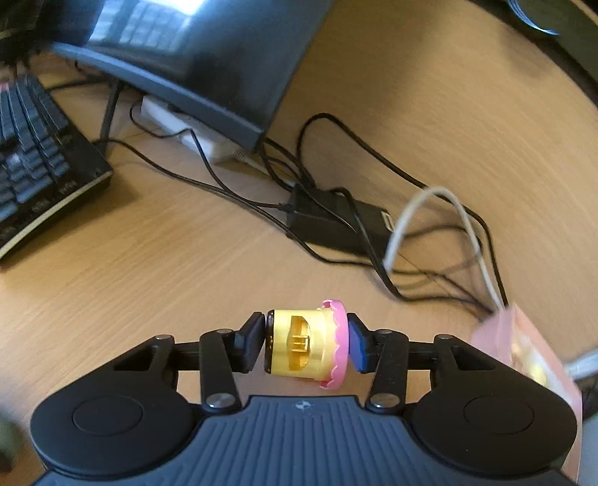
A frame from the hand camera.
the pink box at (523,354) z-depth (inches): 7.4
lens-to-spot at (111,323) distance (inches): 4.5
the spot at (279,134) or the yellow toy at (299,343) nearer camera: yellow toy at (299,343)
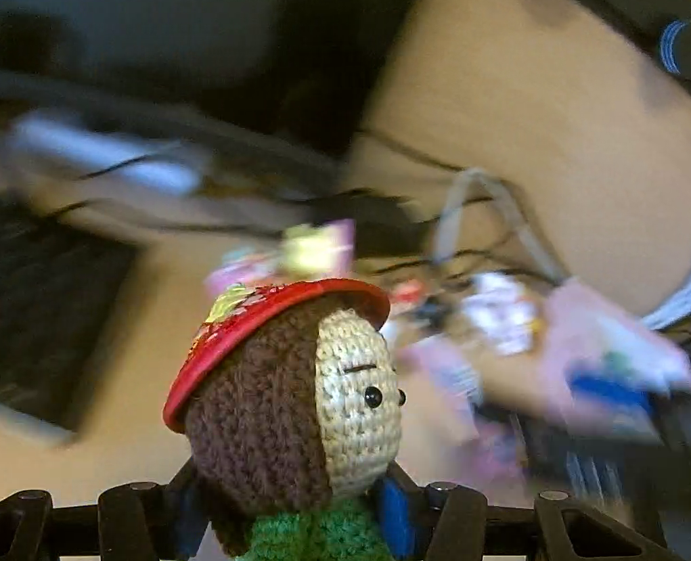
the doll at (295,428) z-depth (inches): 4.2
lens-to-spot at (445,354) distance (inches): 14.8
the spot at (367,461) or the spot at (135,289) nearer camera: spot at (367,461)
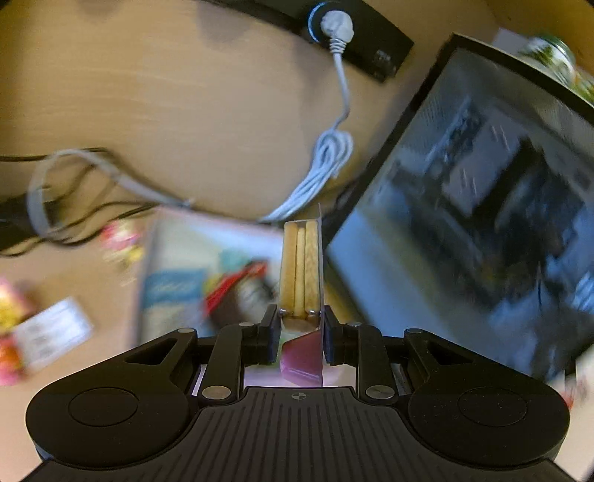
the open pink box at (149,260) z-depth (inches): 9.6
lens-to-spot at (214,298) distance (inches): 9.6
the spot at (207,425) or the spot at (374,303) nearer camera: spot at (207,425)
